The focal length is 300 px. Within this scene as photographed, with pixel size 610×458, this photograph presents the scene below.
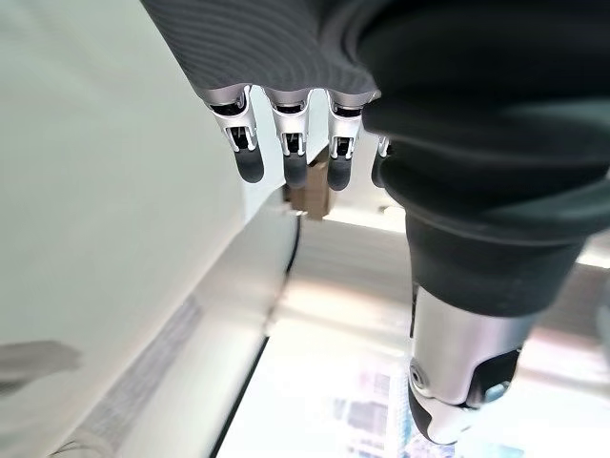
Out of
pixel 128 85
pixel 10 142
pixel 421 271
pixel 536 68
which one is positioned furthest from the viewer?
pixel 128 85

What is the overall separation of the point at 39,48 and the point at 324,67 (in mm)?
323

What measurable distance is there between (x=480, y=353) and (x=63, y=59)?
382 mm

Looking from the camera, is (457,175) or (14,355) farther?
(14,355)

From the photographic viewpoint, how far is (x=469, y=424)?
3.09 inches

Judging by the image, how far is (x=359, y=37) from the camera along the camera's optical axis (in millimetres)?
55

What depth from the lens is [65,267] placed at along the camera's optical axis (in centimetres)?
33.5

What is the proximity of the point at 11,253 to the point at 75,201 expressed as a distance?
77 mm

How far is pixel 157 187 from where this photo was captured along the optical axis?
0.432m

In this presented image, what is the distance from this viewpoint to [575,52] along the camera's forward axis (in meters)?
0.038

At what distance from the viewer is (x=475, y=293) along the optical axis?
2.21 inches

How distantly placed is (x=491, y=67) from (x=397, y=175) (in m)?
0.023

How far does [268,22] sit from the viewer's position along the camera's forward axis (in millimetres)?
62

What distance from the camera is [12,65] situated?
244 millimetres

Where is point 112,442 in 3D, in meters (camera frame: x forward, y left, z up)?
(1.050, 0.713, -0.709)

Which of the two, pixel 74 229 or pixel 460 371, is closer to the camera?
pixel 460 371

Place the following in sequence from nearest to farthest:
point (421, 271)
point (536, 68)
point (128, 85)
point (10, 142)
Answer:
1. point (536, 68)
2. point (421, 271)
3. point (10, 142)
4. point (128, 85)

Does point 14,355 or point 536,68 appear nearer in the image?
point 536,68

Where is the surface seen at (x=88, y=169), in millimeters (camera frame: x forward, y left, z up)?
(334, 252, 83)

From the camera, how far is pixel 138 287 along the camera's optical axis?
444mm

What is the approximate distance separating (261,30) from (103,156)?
1.212ft

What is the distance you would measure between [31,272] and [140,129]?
0.203 meters

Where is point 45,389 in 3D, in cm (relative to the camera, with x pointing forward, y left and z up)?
(36.2, 33.1, -18.1)
